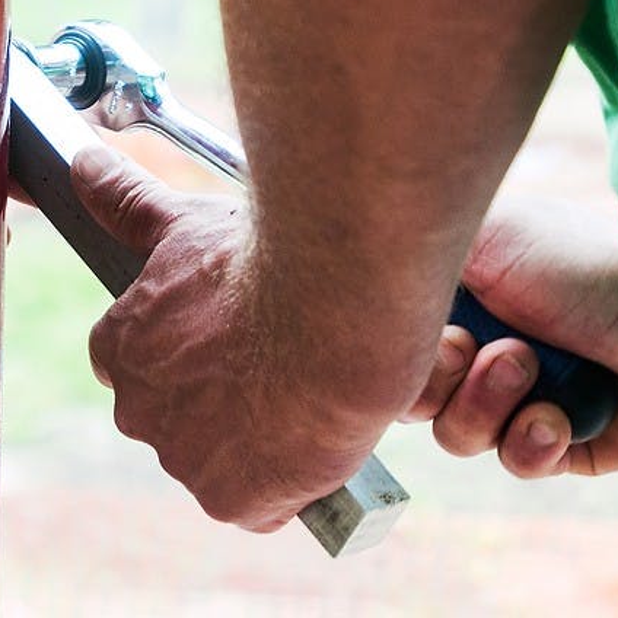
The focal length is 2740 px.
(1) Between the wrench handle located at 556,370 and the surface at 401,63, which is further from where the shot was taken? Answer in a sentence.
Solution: I'd go with the wrench handle located at 556,370.
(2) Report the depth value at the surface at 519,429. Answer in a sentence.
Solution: The surface at 519,429 sits about 1.149 m away.
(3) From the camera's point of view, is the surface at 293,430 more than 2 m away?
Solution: no
